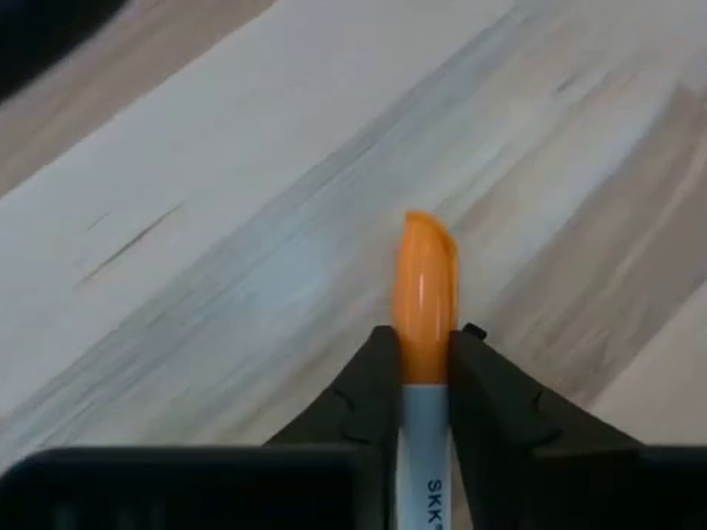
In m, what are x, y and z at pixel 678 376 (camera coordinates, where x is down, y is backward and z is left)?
(0.026, -0.106, -0.076)

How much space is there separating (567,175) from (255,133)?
0.256 ft

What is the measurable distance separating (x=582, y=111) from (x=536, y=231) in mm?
36

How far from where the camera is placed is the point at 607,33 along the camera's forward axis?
0.124 meters

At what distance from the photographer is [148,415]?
0.345 feet

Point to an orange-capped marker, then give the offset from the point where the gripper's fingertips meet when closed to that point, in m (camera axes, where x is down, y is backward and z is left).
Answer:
[426,301], offset (-0.012, 0.009, 0.001)

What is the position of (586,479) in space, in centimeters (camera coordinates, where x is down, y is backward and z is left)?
(2.1, -4.5, -2.3)

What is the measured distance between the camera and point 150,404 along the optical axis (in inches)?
4.16

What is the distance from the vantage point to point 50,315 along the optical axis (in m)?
0.110

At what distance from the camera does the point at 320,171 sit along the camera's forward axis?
0.382 ft

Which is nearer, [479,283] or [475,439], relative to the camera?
[475,439]

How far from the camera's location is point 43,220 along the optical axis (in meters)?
0.114

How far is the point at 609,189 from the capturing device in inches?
4.55

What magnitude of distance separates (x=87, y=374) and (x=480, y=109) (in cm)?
11.1

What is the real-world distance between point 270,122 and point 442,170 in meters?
0.044

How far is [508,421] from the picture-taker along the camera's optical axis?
0.064 m
